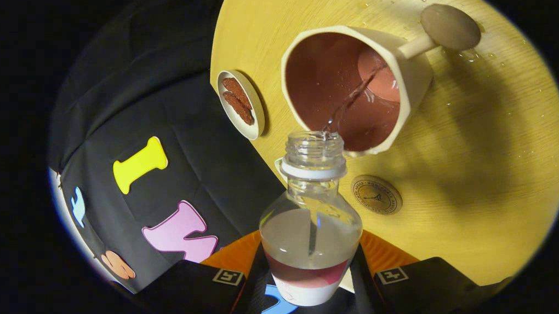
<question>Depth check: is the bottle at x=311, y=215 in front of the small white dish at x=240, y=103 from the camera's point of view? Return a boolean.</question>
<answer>true</answer>
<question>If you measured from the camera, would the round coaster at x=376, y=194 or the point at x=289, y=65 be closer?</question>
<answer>point at x=289, y=65</answer>
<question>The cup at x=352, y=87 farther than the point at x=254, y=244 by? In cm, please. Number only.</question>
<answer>3.1</answer>
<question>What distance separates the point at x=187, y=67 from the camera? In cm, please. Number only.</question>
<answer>70.2</answer>
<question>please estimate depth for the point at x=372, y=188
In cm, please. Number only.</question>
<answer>24.8</answer>
